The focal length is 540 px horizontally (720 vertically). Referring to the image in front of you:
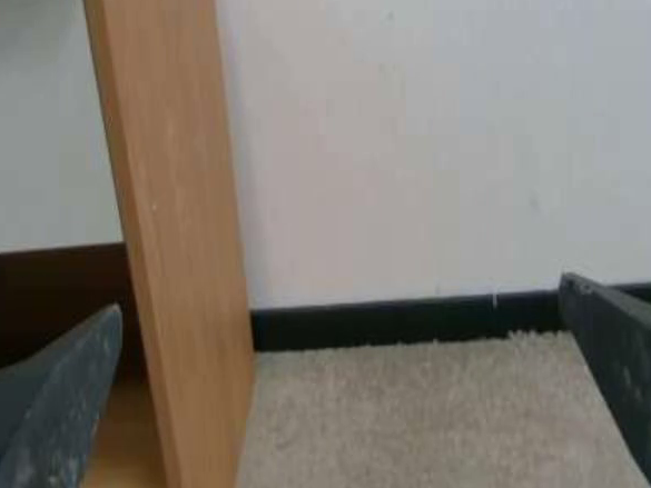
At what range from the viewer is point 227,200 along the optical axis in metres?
0.635

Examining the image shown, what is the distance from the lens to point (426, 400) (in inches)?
26.61

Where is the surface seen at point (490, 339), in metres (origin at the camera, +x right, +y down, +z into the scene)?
(0.225, 0.098, 0.752)

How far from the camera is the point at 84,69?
0.339 metres

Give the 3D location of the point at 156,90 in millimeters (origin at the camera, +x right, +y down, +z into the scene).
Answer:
(-131, -89, 412)

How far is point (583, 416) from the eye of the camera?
0.633 m

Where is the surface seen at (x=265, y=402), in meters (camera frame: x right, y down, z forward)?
(-0.078, 0.153, 0.691)

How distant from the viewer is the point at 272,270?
0.742 meters

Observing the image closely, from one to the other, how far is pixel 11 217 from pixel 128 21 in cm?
13.5

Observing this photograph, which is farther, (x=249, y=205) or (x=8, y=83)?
(x=249, y=205)

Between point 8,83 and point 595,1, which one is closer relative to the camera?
point 8,83

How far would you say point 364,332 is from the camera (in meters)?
0.759

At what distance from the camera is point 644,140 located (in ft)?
2.232

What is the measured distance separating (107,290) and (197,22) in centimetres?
33.1

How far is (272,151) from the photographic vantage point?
0.695 metres

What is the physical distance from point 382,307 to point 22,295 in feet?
1.626

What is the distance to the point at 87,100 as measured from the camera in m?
0.346

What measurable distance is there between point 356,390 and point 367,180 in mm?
204

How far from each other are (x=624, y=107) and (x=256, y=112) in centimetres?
44.9

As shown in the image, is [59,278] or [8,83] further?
[59,278]

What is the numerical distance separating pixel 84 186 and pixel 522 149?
0.526 metres
